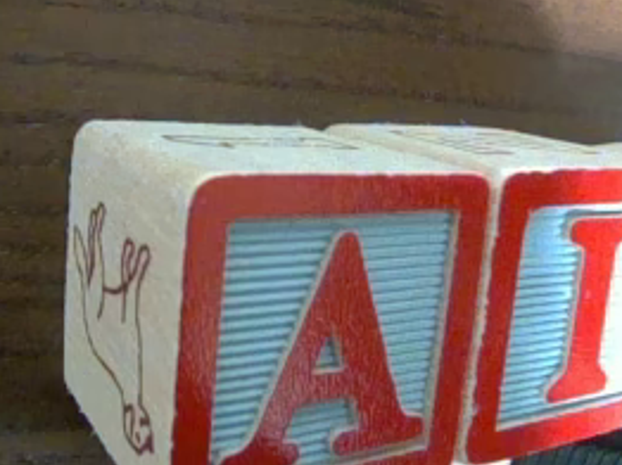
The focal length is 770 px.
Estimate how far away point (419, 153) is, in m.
0.07
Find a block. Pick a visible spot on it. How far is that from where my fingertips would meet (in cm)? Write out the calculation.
Where the fingertips would meet: pixel (251, 448), depth ~ 9.5 cm
Block: pixel (278, 245), depth ~ 5.9 cm
Ahead = object depth - fingertip depth = 5.9 - 9.5 = -3.6 cm
Right of the fingertips ~ 0.2 cm
Down from the fingertips ~ -2.8 cm
Total distance = sqrt(ahead**2 + right**2 + down**2) = sqrt((-3.6)**2 + 0.2**2 + (-2.8)**2) = 4.6 cm
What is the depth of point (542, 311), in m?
0.07
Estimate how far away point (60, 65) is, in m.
0.08
